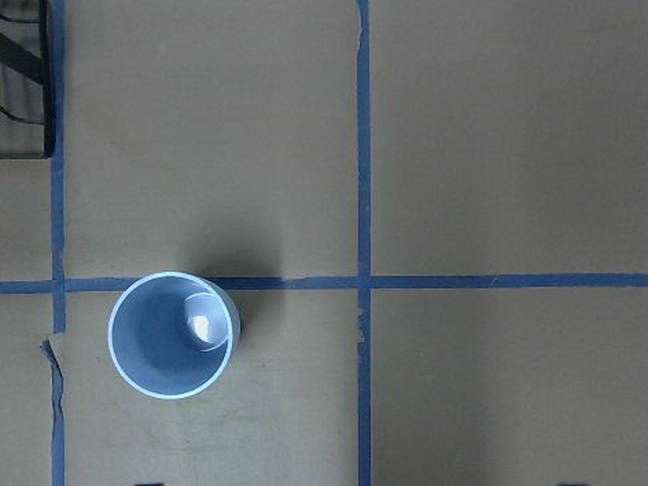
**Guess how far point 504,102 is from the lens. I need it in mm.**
Around 504mm

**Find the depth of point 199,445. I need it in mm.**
Around 493mm

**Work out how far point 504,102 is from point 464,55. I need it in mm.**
Around 48mm

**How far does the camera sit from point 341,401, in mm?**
Around 493mm

